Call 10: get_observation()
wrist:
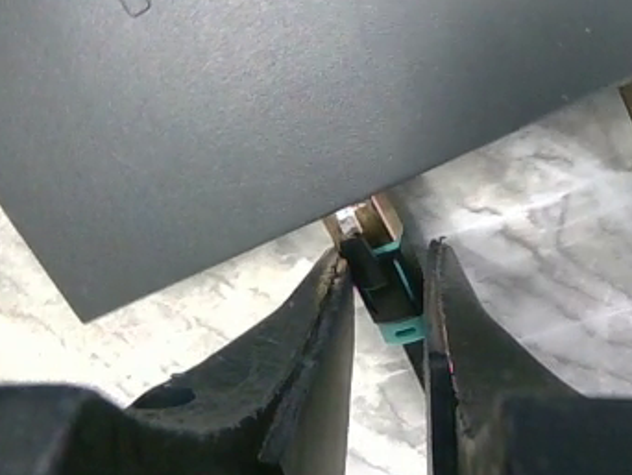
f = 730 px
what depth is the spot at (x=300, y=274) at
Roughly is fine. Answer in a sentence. The camera is separated from the spot at (x=300, y=274) by 0.16 metres.
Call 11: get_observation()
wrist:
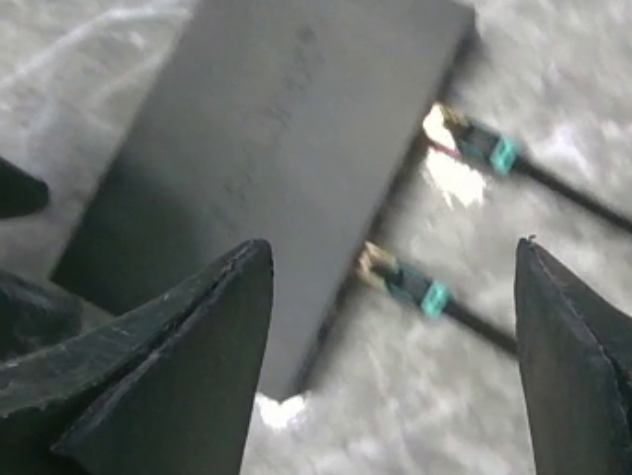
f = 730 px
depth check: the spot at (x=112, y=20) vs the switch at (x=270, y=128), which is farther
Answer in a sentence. Out of the spot at (x=112, y=20) and the switch at (x=270, y=128), the one further from the camera is the spot at (x=112, y=20).
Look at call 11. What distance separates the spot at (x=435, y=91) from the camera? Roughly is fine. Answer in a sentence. The distance between the lens and the spot at (x=435, y=91) is 0.26 metres.
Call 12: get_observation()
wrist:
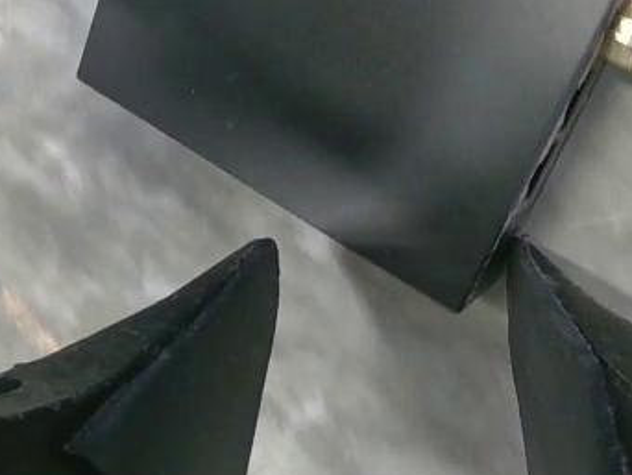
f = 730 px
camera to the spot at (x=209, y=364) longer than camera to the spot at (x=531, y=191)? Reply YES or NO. NO
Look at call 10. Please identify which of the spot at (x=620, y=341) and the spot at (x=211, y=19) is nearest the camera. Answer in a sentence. When the spot at (x=620, y=341) and the spot at (x=211, y=19) are compared by distance to the camera, the closer is the spot at (x=211, y=19).
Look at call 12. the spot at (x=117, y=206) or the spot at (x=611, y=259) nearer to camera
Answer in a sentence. Of the spot at (x=117, y=206) and the spot at (x=611, y=259), the one in front from the camera's view is the spot at (x=611, y=259).
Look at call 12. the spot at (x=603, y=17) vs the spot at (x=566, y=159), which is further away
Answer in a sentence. For the spot at (x=603, y=17) versus the spot at (x=566, y=159), the deeper object is the spot at (x=566, y=159).
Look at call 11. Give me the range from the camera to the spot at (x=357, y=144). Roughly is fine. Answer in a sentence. Relative to the camera, the spot at (x=357, y=144) sits at a depth of 0.26 metres.
